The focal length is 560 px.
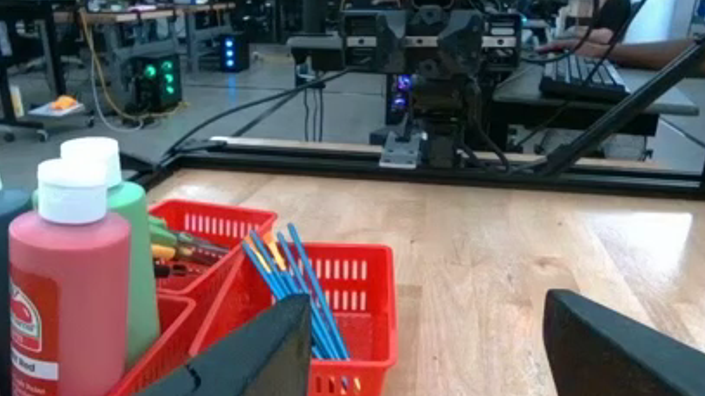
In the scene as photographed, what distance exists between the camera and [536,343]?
1.352 feet

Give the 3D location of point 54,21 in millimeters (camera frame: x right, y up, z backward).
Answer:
(-1979, 1173, -3806)

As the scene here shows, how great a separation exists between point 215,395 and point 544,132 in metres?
1.033

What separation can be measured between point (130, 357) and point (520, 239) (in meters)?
0.407

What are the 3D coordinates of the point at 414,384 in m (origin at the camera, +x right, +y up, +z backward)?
(0.042, -0.124, -0.368)

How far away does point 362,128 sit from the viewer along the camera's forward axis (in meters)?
3.460

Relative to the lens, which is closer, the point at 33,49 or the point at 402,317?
the point at 402,317

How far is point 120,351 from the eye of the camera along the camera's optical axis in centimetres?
27.8

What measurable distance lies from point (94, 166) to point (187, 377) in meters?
0.208

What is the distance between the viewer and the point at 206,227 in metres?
0.516

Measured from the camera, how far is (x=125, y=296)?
0.899 ft

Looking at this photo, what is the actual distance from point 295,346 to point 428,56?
0.506 meters

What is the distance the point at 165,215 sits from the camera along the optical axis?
510mm

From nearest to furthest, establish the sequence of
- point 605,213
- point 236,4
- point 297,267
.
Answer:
point 297,267 < point 605,213 < point 236,4

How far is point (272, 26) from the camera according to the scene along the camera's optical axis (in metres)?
4.817

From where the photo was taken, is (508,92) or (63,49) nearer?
(508,92)

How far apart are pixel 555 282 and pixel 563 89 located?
0.578 metres

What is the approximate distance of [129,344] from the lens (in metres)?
0.307

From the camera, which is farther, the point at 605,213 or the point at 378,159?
the point at 378,159

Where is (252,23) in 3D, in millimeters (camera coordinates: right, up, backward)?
(-841, 1471, -4789)

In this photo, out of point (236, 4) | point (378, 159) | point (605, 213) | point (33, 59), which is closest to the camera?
point (605, 213)

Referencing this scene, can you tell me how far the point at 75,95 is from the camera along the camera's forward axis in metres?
4.249

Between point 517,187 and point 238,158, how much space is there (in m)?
0.385
